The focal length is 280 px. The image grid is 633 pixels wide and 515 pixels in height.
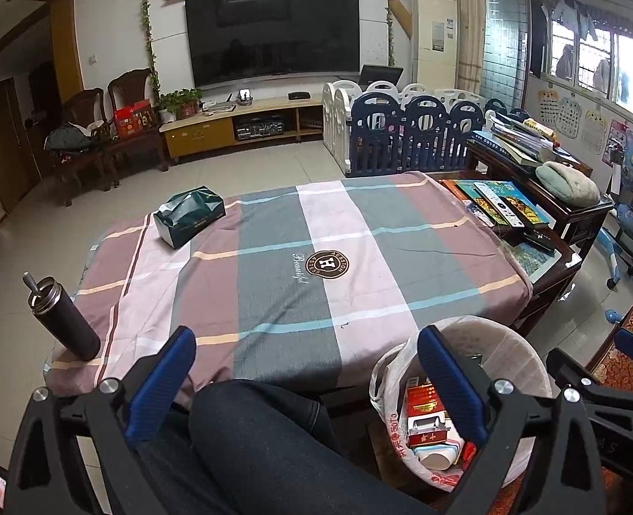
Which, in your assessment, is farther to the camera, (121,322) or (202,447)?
(121,322)

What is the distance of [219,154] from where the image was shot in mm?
2352

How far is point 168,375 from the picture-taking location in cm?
8.6

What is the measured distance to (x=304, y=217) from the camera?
64.9cm

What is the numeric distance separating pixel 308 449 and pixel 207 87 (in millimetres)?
2860

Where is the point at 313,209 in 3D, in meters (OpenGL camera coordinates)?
(-0.006, 0.118, -0.675)

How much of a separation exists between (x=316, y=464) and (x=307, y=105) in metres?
2.500

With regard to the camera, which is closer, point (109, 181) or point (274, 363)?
point (274, 363)

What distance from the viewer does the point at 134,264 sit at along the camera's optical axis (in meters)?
0.536

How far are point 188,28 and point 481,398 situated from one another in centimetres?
296.0

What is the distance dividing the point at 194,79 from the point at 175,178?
1047 mm

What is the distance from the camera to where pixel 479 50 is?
192.7cm

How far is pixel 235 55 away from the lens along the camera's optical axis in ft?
6.666

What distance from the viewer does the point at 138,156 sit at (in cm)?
234.1

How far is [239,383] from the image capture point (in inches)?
11.78

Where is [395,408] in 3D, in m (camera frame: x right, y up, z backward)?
(0.102, -0.191, -0.307)

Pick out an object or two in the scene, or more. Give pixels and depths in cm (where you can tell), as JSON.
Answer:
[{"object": "green tissue box", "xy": [190, 215], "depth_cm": 57.5}, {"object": "dark bottle", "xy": [67, 318]}, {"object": "plaid tablecloth", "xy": [362, 249], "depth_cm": 55.8}, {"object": "bin", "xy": [521, 345], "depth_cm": 35.3}]

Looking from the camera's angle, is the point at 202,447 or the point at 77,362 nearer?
the point at 202,447
